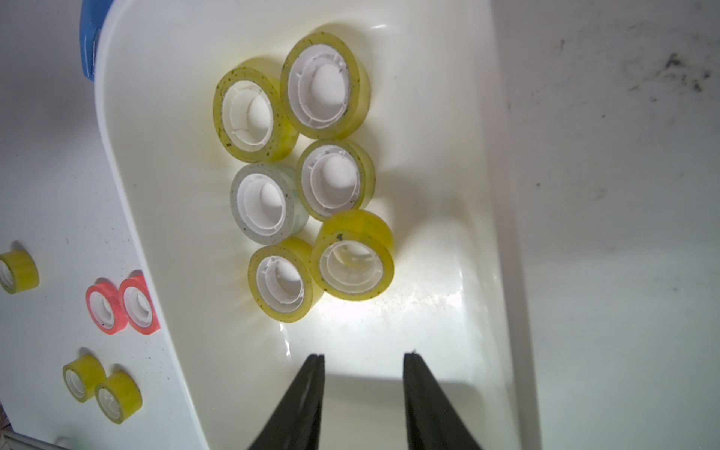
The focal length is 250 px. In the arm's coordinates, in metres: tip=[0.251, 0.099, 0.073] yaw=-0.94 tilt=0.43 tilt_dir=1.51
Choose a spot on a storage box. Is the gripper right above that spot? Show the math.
Storage box: pixel (428, 332)
Where the gripper would land: (396, 291)
Offset right in the picture ≈ 0.020 m
Offset up in the picture ≈ -0.022 m
Picture right, in the arm's axes = (cos(yaw), sin(yaw)) = (cos(-0.94), sin(-0.94)) = (0.590, -0.808)
Picture up, in the arm's axes = (-sin(yaw), cos(yaw)) = (0.808, 0.590)
Move = offset right × picture right + offset up × picture up = 0.020 × (0.590, -0.808) + (-0.022) × (0.808, 0.590) = (-0.006, -0.029) m
Goal = tip + move = (0.251, 0.099) + (-0.006, -0.029) = (0.245, 0.070) m
Distance to move = √((-0.006)² + (-0.029)²) = 0.030 m
Lined up (within 0.02 m)? 0.030 ≥ 0.02, so no
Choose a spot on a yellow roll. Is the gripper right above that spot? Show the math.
Yellow roll: pixel (352, 264)
Where the gripper would land: (396, 291)
Offset right in the picture ≈ -0.024 m
Offset up in the picture ≈ 0.018 m
Picture right, in the arm's axes = (cos(yaw), sin(yaw)) = (cos(-0.94), sin(-0.94)) = (0.590, -0.808)
Picture up, in the arm's axes = (-sin(yaw), cos(yaw)) = (0.808, 0.590)
Move = offset right × picture right + offset up × picture up = -0.024 × (0.590, -0.808) + 0.018 × (0.808, 0.590) = (0.000, 0.030) m
Goal = tip + move = (0.251, 0.099) + (0.000, 0.030) = (0.251, 0.129) m
Distance to move = √(0.000² + 0.030²) = 0.030 m
Lined up (within 0.02 m)? 0.030 ≥ 0.02, so no
